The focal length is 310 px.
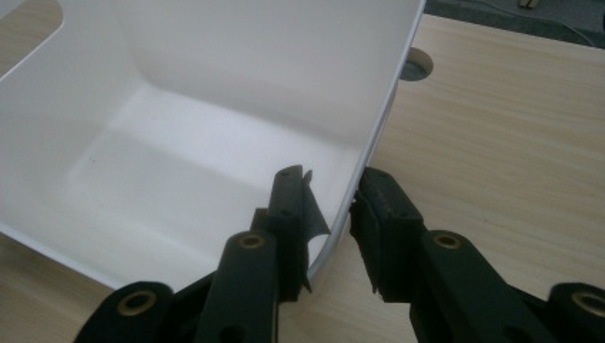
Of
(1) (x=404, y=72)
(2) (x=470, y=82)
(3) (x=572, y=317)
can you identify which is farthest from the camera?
(1) (x=404, y=72)

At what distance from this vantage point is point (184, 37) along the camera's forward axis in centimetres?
25.6

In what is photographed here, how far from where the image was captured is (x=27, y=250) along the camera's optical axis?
0.244 metres

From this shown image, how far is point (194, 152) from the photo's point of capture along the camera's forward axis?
0.865 ft

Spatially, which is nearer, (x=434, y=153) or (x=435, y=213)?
(x=435, y=213)

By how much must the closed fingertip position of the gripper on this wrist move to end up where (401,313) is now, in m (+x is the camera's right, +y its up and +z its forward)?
(0.059, -0.091, 0.099)

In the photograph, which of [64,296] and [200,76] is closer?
[64,296]

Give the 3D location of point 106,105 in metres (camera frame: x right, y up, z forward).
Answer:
(-0.171, 0.058, 0.269)

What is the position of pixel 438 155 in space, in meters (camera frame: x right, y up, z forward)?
(0.118, 0.014, 0.267)

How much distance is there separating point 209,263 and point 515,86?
12.57 inches

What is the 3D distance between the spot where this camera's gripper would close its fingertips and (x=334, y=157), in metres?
0.148

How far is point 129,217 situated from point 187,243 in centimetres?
5.3

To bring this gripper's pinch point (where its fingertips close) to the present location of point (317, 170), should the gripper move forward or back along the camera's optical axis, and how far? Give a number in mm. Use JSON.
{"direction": "forward", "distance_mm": 141}

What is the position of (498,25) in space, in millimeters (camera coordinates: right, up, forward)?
(766, 569, 1198)

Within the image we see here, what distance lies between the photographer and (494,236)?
0.232 m

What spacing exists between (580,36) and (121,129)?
1536mm

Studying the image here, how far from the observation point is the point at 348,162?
25.6 cm

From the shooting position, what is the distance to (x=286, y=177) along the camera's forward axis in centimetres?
9.6

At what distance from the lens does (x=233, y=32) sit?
0.240 metres

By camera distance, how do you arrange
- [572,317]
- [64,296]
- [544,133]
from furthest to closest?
[544,133] > [64,296] > [572,317]

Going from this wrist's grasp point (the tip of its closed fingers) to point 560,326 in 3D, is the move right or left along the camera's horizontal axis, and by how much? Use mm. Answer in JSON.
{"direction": "right", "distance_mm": 38}

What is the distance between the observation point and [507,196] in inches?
9.70

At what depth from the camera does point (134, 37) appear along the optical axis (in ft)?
0.876

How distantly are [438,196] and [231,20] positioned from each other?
212mm

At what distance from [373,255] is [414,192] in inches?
7.34

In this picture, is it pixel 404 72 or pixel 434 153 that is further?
pixel 404 72

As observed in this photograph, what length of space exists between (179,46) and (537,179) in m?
0.318
